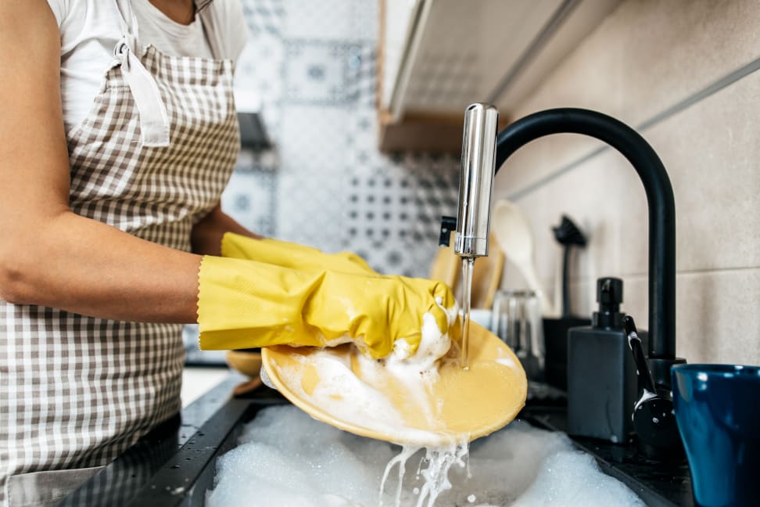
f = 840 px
From this vantage point, how far off is the black faucet?
Answer:
79.5 cm.
How far does the yellow bowl at x=410, y=407 lie from the point of view of this shot?
Answer:
73.8 cm.
Find the depth of the black soap dispenser.
Answer:
83.9 cm.
Give the depth of the yellow rubber glove at x=313, y=307 relative to the camera.
Answer:
76.8 cm.
If I'm looking through this camera, how far away is the spot at x=598, y=351?
Answer:
84.3 cm.
Measure how far the yellow bowl at x=410, y=407 and the black faucet at x=629, y=151 are from each other.
Answer:
31.7 cm.
Depth of the spot at x=285, y=305 from the viewer?
Answer:
75.1 cm.
